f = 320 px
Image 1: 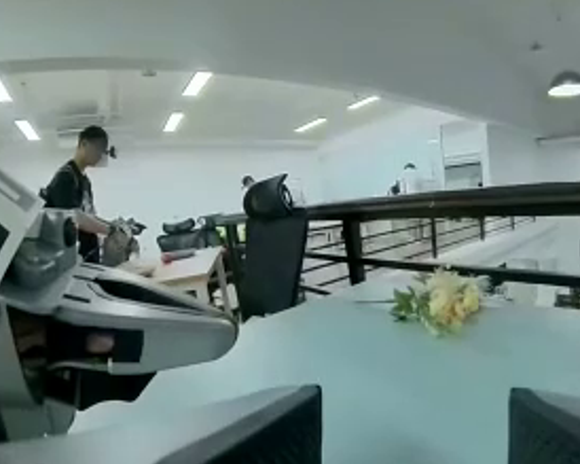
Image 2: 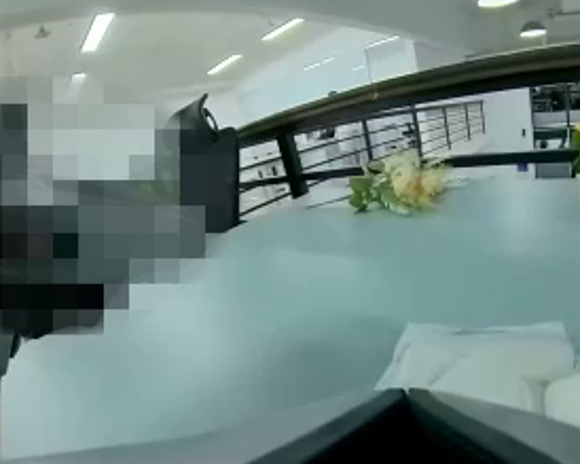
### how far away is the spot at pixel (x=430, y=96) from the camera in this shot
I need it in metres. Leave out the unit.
0.68

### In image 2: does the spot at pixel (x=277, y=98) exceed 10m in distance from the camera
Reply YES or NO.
NO

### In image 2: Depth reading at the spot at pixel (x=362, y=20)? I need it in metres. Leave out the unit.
3.29

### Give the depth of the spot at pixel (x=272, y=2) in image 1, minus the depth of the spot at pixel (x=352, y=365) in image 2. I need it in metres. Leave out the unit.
2.19

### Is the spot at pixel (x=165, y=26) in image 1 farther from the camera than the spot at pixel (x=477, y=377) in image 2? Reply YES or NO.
YES

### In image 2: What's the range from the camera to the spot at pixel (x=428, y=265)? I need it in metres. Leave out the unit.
0.32

